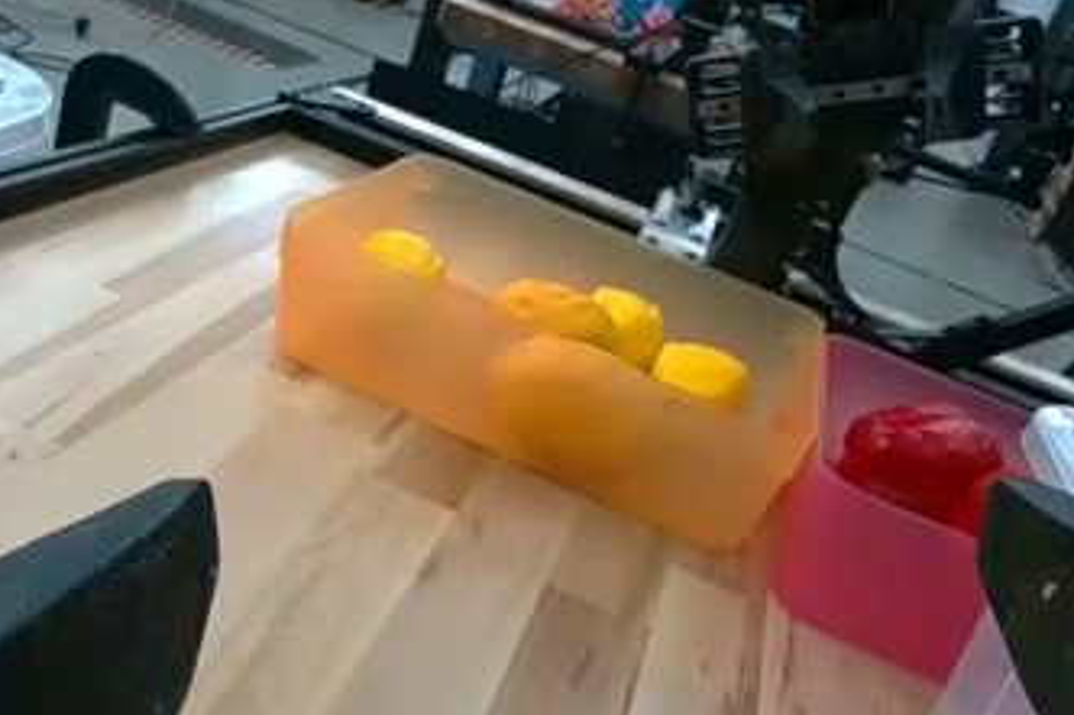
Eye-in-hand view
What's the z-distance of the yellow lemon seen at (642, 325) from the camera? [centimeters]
Its depth is about 54.8 cm.
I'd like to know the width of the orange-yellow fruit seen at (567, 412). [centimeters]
It measures about 5.9 cm.
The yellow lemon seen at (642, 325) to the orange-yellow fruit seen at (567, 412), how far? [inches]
Just about 4.3 in.
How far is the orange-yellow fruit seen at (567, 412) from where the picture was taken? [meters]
About 0.457 m from the camera.
